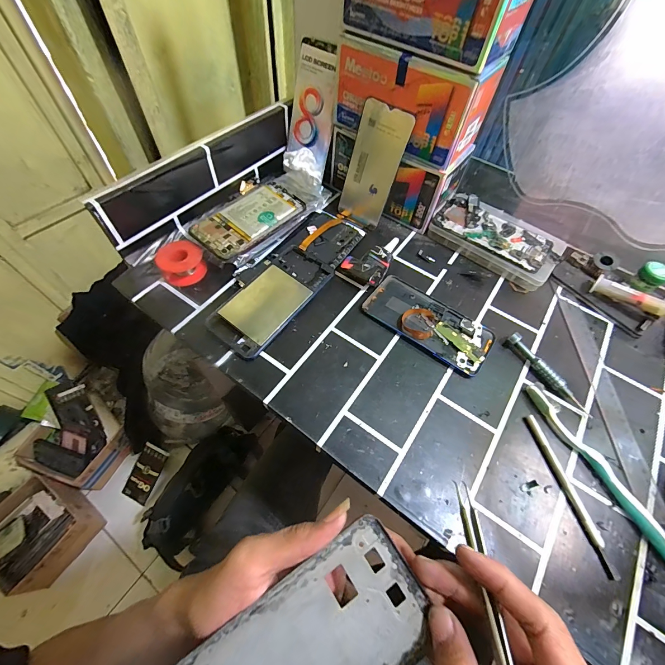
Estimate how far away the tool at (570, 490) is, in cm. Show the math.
Edges: (528, 415), (618, 580)
Actual size across the line of sight ≈ 17.5 cm
Size in pixels = √((618 − 528)² + (580 − 415)²) = 188 px
Focal length ≈ 320 px
Depth = focal length × actual size ÷ size in pixels = 320 × 17.5 ÷ 188 = 29.8 cm
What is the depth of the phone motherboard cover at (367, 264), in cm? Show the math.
Edges: (382, 247), (357, 287)
Actual size across the line of sight ≈ 6.3 cm
Size in pixels = √((382 − 357)² + (287 − 247)²) = 47 px
Depth = focal length × actual size ÷ size in pixels = 320 × 6.3 ÷ 47 = 42.9 cm
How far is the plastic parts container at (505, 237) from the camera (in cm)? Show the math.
Edges: (441, 206), (551, 273)
Actual size across the line of sight ≈ 18.4 cm
Size in pixels = √((551 − 441)² + (273 − 206)²) = 129 px
Depth = focal length × actual size ÷ size in pixels = 320 × 18.4 ÷ 129 = 45.6 cm
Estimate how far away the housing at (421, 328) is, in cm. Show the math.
Edges: (372, 291), (485, 358)
Actual size across the line of sight ≈ 16.2 cm
Size in pixels = √((485 − 372)² + (358 − 291)²) = 131 px
Depth = focal length × actual size ÷ size in pixels = 320 × 16.2 ÷ 131 = 39.6 cm
